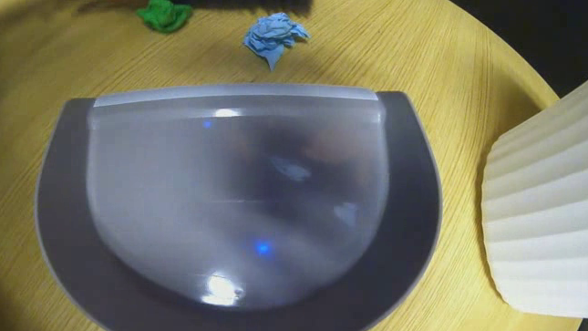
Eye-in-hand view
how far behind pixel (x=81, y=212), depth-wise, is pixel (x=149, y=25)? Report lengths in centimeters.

10.1

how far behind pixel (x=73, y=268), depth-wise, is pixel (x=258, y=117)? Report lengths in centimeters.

7.4

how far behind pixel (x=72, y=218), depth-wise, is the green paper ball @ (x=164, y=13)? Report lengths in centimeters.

10.1

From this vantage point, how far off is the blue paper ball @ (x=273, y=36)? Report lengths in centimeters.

23.3

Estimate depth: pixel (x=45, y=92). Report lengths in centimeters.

18.4

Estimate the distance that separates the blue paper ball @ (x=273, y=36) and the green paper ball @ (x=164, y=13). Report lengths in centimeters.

10.6

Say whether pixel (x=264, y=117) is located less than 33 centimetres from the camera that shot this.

yes

